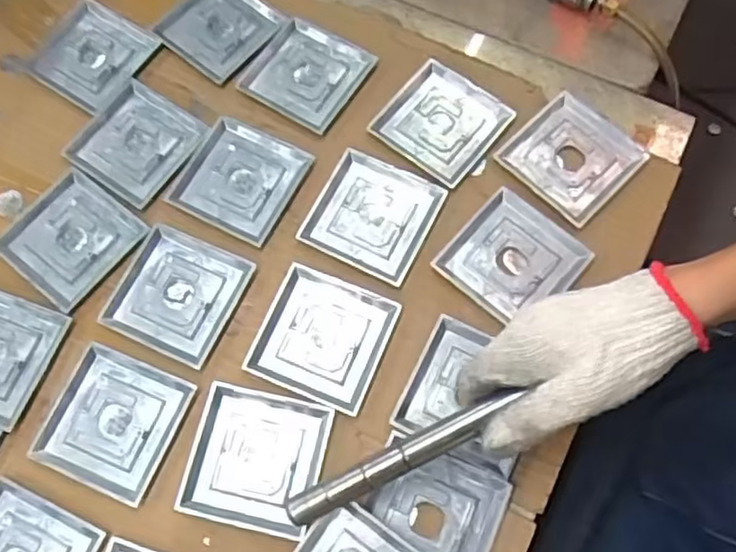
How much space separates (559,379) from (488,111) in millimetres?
258

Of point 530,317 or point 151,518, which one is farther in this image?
point 151,518

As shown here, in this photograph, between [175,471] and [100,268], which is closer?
[175,471]

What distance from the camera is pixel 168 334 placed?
49.2cm

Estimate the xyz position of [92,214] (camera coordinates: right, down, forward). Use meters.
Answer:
(-0.220, -0.049, 0.531)

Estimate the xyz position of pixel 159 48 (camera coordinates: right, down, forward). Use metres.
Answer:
(-0.184, -0.200, 0.584)

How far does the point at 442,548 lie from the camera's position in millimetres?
437

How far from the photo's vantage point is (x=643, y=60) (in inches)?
22.14

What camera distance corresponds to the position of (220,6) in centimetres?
60.4

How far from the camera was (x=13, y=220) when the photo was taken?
534 mm

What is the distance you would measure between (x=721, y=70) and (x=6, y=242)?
136.7cm

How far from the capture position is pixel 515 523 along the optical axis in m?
0.45

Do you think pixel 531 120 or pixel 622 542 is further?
pixel 531 120

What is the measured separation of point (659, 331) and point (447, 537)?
0.19 m

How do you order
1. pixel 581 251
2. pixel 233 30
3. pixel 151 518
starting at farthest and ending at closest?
pixel 233 30
pixel 581 251
pixel 151 518

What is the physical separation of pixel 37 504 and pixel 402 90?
1.365 ft

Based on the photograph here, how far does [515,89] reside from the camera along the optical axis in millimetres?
555

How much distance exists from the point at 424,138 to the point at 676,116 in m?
0.21

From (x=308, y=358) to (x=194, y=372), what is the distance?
0.08m

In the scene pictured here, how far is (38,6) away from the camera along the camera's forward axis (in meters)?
0.61

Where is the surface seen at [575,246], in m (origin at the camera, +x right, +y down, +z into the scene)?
(0.157, -0.022, 0.500)

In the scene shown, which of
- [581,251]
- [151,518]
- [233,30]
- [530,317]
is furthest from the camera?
[233,30]

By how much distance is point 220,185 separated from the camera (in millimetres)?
533
